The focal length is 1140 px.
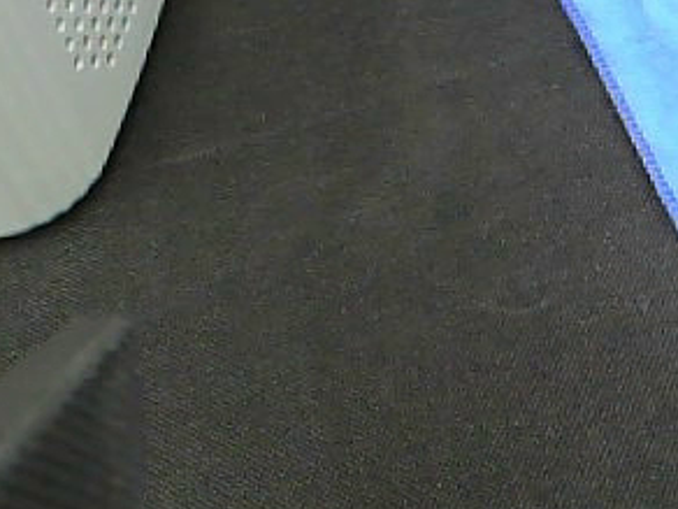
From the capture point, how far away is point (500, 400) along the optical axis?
15.62 inches

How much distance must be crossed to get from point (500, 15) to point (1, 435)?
42.7cm

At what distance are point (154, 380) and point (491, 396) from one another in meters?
0.119

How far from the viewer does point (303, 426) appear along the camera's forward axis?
0.405 m

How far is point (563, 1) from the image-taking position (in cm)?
49.2

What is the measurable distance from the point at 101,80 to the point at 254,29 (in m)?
0.087

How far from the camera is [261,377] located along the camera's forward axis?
418 millimetres

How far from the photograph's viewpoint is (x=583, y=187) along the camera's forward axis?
1.439ft

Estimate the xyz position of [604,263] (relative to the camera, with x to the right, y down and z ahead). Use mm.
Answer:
(98, 4, 419)

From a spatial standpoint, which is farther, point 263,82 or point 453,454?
point 263,82

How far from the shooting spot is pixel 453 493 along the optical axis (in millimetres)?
382

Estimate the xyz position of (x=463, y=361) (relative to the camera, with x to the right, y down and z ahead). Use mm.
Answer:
(44, 37, 407)

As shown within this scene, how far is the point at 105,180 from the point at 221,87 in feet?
0.206

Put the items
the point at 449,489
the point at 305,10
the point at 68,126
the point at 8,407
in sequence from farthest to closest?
the point at 305,10
the point at 68,126
the point at 449,489
the point at 8,407

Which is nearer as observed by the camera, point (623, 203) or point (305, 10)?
point (623, 203)

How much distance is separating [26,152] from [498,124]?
181 mm

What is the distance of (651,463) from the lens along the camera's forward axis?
0.376 m

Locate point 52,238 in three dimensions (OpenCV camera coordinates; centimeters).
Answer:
(-11.2, -0.7, 46.7)

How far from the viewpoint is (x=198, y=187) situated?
469 mm

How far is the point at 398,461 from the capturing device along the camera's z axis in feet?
1.284

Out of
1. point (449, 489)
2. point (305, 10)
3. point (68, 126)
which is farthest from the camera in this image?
point (305, 10)

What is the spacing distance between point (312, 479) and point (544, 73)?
0.193 m
